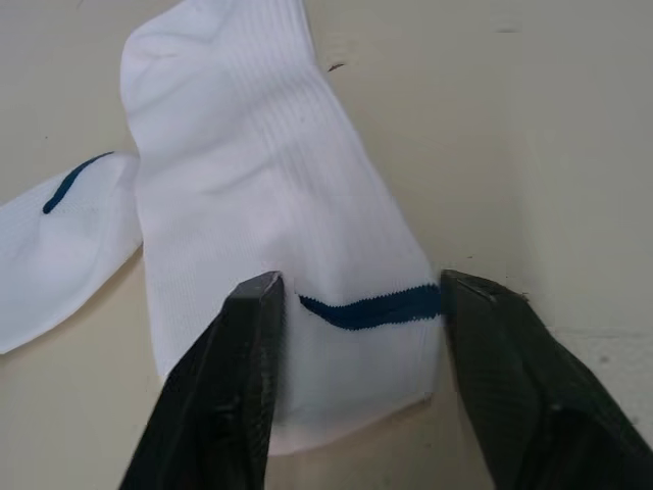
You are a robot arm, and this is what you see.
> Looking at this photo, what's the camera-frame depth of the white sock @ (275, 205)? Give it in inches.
Approximately 4.3 inches.
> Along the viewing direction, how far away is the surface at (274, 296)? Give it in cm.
Approximately 8.7 centimetres.
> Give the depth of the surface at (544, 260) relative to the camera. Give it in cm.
Approximately 9.4 centimetres.
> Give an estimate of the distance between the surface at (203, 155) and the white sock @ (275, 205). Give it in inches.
Approximately 1.5 inches.
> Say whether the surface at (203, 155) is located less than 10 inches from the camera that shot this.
Yes.
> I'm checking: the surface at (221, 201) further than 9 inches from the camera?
No.
